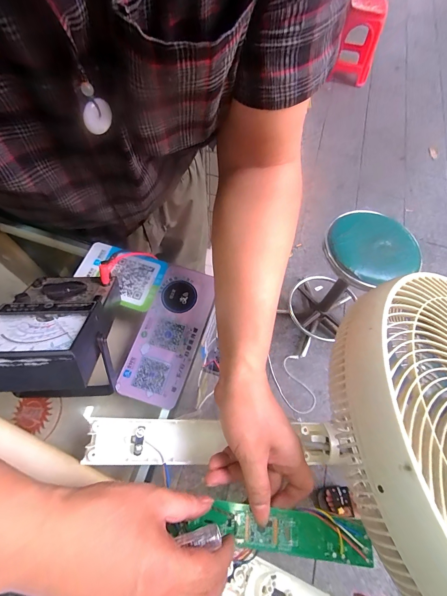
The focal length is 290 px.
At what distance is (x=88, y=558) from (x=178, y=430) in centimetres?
15.8

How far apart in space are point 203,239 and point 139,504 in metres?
0.593

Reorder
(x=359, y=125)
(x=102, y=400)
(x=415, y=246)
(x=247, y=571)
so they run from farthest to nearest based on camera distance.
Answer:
(x=359, y=125) → (x=415, y=246) → (x=102, y=400) → (x=247, y=571)

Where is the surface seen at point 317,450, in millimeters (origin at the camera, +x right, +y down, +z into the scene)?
(117, 191, 362)

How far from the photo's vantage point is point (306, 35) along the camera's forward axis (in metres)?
0.210

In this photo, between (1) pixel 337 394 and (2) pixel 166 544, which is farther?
(1) pixel 337 394

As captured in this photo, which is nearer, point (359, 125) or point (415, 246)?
point (415, 246)

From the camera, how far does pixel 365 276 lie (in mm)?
908

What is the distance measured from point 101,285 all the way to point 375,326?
1.070ft

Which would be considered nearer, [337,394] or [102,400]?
[337,394]

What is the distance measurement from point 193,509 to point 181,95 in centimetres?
33.6

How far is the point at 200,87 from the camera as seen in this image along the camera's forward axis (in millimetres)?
207

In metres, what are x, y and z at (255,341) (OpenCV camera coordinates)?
(0.033, 0.045, 0.294)

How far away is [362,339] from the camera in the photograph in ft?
0.934

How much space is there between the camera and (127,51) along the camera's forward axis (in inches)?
7.16

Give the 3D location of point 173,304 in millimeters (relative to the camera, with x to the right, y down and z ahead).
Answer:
(-74, 10, 429)

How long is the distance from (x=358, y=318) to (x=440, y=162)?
2597 mm

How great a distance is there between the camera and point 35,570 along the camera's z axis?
182 millimetres

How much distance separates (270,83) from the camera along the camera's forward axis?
231 millimetres

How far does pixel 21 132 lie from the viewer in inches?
9.48

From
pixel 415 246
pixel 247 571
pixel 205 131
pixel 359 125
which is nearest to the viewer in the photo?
pixel 205 131

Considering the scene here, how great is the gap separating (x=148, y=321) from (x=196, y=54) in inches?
12.24

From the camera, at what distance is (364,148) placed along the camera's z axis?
2.148 meters
